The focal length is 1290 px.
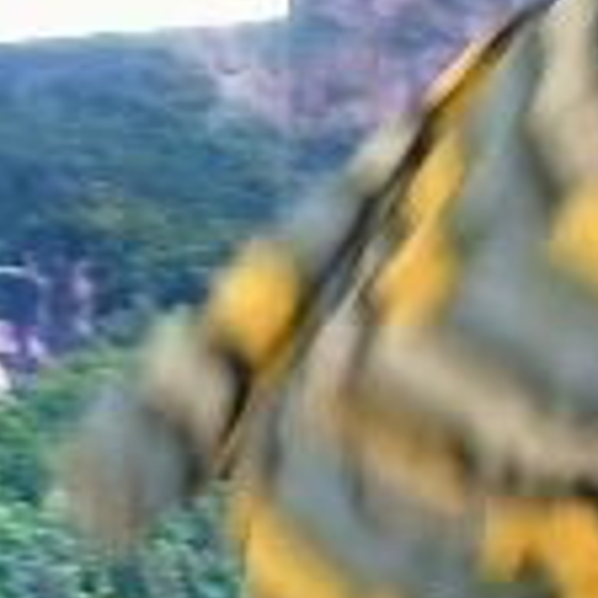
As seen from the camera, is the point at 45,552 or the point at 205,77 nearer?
the point at 45,552

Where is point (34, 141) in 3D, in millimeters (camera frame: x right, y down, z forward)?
(-143, -86, 700)

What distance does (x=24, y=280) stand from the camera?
63.9 cm

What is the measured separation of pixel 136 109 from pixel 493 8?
31.3 centimetres

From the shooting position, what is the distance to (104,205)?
69.0 centimetres

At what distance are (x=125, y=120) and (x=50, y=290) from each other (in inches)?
5.41

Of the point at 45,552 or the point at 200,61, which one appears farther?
the point at 200,61

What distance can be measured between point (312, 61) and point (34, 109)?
19.7cm

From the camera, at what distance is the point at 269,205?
737 millimetres

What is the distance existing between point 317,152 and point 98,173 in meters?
0.14

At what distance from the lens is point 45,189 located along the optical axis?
0.68 m

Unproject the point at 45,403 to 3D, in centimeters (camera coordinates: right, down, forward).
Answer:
(-12.0, 4.9, 60.0)

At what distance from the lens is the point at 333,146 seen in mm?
788

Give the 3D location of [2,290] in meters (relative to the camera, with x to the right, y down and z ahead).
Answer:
(-0.147, -0.005, 0.631)

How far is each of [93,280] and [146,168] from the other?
0.299ft

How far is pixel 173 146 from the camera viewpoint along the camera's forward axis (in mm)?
737

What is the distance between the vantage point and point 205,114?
2.502 ft

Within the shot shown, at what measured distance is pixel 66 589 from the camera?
54.6cm

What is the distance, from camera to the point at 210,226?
27.95 inches

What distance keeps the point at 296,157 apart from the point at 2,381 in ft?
0.82
